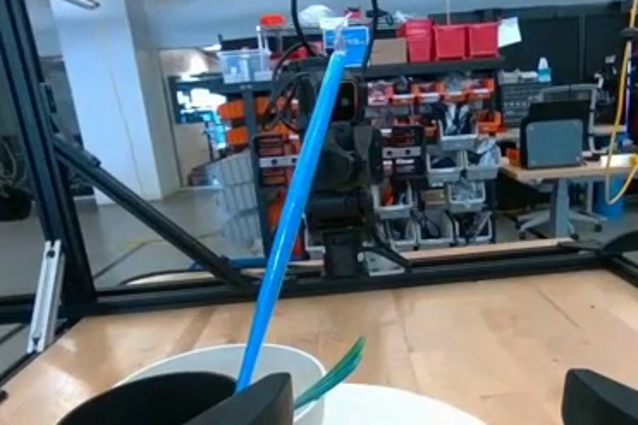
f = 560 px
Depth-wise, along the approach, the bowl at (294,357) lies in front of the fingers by 10.5 in.
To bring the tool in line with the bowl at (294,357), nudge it left.
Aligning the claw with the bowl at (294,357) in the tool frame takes 2.7 in left and 5.0 in down.
